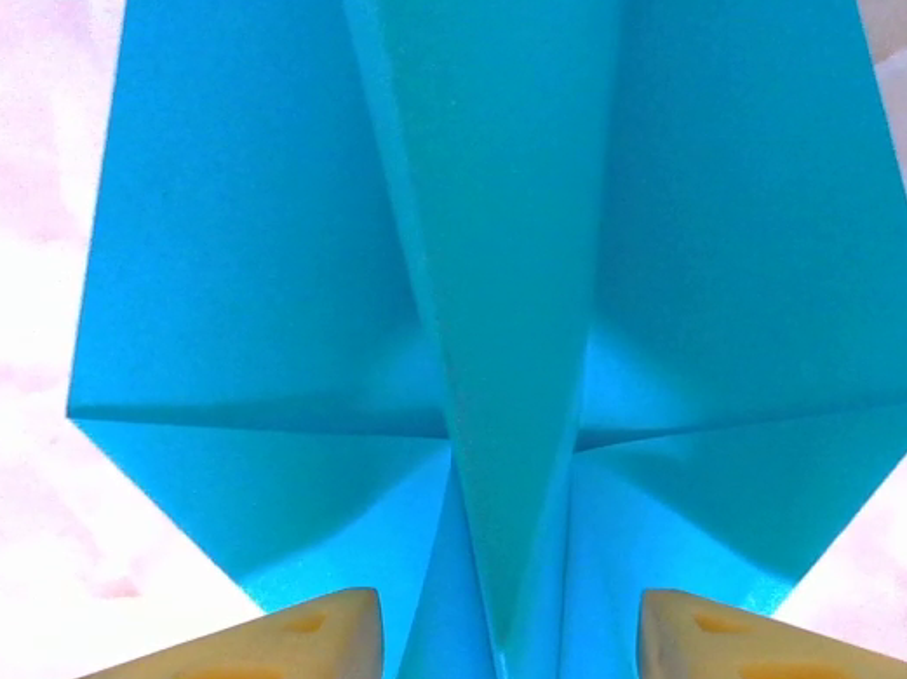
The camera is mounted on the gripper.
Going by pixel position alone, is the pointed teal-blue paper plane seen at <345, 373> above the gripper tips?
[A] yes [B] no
[A] yes
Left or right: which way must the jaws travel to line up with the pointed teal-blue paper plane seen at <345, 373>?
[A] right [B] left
[B] left
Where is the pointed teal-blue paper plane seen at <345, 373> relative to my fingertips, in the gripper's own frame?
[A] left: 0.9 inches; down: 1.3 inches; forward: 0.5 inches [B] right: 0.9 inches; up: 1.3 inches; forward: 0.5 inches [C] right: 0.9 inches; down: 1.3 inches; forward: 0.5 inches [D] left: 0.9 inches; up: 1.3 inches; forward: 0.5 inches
[D] left: 0.9 inches; up: 1.3 inches; forward: 0.5 inches
